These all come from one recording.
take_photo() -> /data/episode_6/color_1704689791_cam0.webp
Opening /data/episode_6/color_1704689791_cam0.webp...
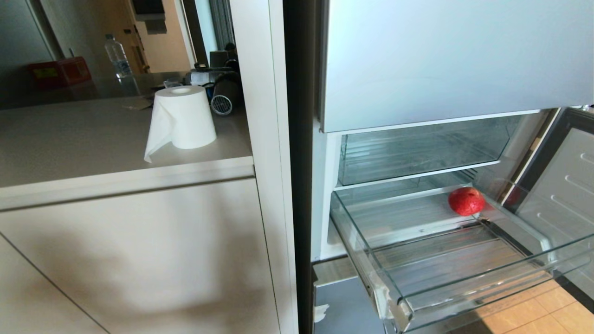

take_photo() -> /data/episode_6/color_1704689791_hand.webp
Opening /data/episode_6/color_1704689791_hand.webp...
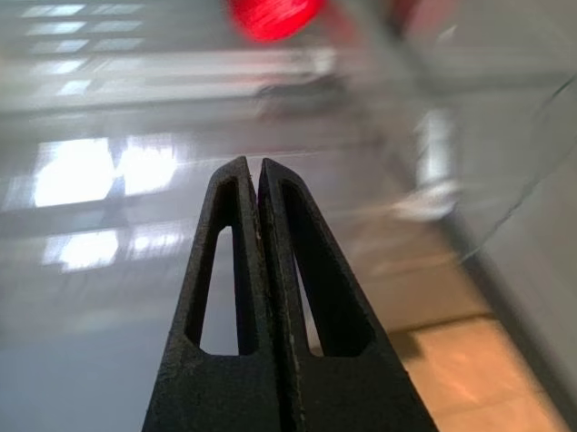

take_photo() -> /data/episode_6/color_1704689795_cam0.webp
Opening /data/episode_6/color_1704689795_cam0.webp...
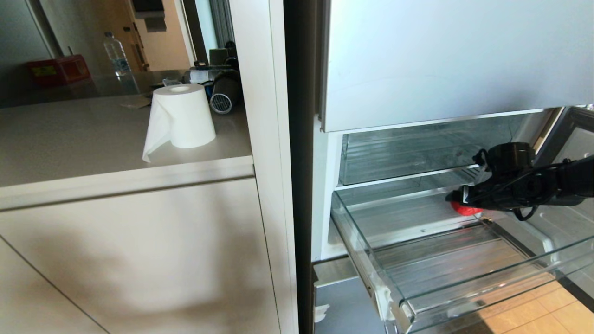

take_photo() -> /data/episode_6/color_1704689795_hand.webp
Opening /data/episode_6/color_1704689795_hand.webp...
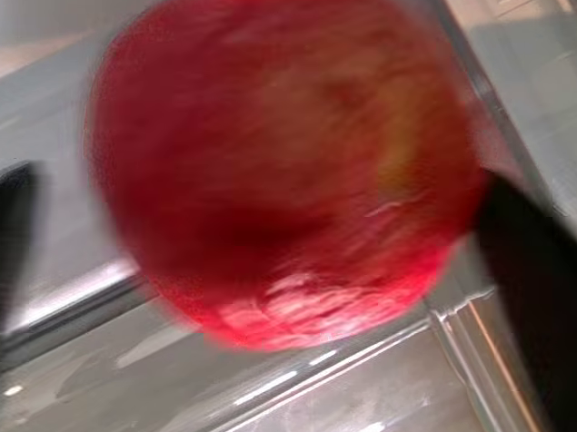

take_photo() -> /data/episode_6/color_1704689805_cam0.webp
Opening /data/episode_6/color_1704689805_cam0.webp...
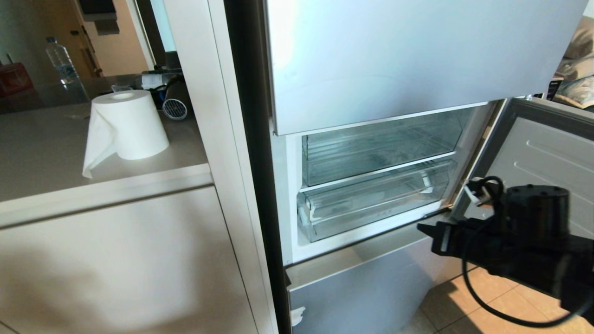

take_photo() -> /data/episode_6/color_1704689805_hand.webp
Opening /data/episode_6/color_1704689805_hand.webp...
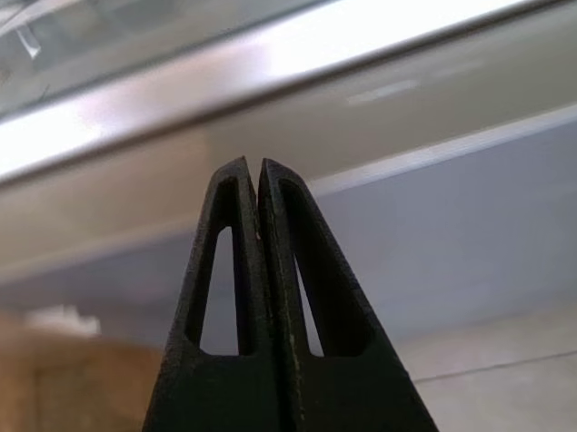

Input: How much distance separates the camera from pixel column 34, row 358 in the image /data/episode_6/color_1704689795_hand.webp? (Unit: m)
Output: 0.223
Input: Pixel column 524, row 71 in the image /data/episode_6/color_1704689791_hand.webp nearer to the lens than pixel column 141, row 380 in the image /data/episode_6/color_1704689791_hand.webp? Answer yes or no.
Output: Yes.
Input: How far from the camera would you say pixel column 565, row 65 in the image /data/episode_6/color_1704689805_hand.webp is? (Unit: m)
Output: 0.320
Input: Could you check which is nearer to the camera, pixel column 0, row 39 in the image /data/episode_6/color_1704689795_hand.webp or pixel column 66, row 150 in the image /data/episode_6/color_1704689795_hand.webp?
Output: pixel column 0, row 39 in the image /data/episode_6/color_1704689795_hand.webp
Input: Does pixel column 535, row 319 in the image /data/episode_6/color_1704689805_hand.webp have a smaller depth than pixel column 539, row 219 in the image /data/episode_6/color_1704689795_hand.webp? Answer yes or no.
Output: No.
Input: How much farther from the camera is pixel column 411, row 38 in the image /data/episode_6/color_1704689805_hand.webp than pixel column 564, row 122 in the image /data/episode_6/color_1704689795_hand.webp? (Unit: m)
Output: 0.215
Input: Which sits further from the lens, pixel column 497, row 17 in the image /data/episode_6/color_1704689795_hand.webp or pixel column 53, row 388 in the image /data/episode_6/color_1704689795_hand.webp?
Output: pixel column 53, row 388 in the image /data/episode_6/color_1704689795_hand.webp
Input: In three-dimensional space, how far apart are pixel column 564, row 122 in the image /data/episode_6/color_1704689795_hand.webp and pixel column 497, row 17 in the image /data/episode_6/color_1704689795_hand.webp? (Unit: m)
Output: 0.024
